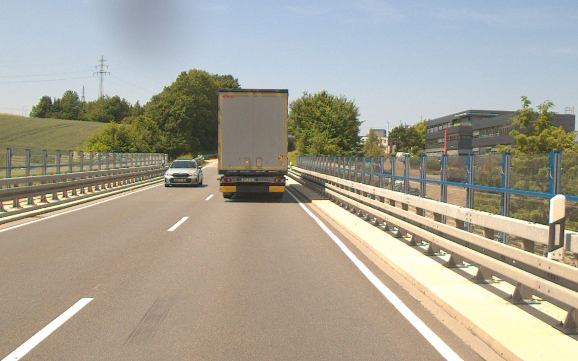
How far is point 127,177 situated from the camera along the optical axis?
3662 centimetres

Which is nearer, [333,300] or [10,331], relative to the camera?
[10,331]

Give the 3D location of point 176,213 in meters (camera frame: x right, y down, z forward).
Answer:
(-3.18, 0.89, 20.85)

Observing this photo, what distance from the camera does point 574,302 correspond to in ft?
19.8

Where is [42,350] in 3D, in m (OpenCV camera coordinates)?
(-2.06, 1.35, 6.13)

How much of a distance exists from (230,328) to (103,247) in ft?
22.5

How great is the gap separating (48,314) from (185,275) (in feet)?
9.29

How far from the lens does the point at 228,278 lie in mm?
9937

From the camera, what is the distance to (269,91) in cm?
2623

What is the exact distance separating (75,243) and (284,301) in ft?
21.8

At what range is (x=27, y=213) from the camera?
1918 cm

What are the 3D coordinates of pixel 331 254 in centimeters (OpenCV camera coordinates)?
(71, 118, 1238)

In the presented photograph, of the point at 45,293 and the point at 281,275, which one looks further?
the point at 281,275

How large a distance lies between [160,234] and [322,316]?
8.36 metres

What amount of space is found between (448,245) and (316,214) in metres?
11.2

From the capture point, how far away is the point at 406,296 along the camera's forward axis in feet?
28.4

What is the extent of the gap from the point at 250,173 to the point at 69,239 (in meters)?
15.7

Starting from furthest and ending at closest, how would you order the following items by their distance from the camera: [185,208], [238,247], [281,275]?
1. [185,208]
2. [238,247]
3. [281,275]

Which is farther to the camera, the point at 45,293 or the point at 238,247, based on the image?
the point at 238,247

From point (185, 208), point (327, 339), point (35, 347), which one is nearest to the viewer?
point (35, 347)

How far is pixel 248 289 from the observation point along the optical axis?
8980 millimetres

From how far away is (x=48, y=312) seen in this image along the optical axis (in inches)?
298

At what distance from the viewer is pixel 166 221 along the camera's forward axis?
60.6 feet
